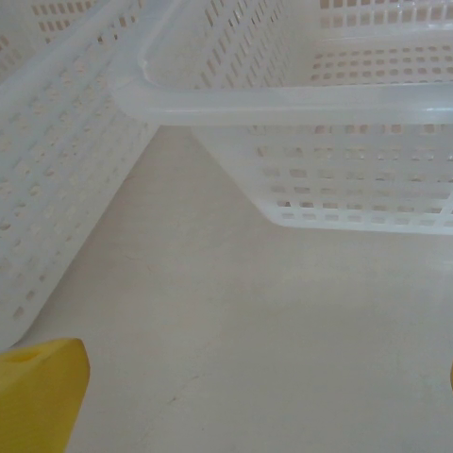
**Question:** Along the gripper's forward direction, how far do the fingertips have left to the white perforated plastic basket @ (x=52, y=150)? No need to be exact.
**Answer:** Close to 10 cm.

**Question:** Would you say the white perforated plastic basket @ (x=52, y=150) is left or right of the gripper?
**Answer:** Looks like left.

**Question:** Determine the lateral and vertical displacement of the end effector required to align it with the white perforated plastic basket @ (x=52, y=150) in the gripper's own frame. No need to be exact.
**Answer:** It's 10 cm to the left and 3 cm up.

